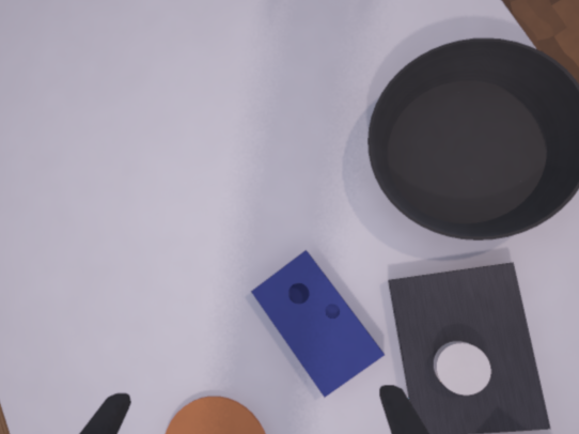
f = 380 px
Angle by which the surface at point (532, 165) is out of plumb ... 90 deg
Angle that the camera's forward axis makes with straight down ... 14 deg
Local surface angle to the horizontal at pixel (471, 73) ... 60 deg
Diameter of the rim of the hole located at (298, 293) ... 0.6 inches
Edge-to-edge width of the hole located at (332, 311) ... 0.4 inches
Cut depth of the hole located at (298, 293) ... 0.4 inches
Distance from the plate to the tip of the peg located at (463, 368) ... 0.4 inches
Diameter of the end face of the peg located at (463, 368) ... 1.3 inches
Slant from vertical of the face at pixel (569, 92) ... 23 deg
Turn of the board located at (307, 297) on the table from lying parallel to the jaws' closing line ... 56 deg
